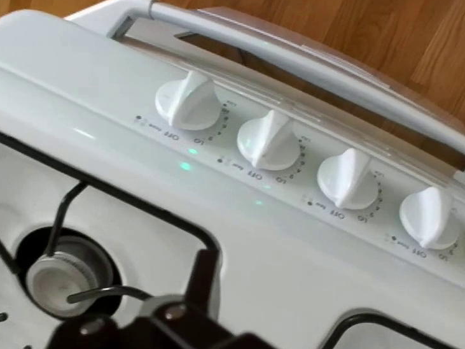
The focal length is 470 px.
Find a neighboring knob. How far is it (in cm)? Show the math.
Position in the image: (266, 140)
Edges: (257, 118), (280, 169)
Span in pixels = sqrt((280 - 257)**2 + (169 - 118)**2) = 56 px
Physical span ~ 4.5 cm
Distance = focal length * physical span / span in pixels = 470 * 4.5 / 56 = 37.8 cm
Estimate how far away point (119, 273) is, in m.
0.40
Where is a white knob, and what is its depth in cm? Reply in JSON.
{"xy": [187, 104], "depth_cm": 34.8}
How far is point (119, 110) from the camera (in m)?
0.36
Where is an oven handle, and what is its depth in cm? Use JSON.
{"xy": [108, 18], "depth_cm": 44.0}
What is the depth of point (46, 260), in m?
0.39
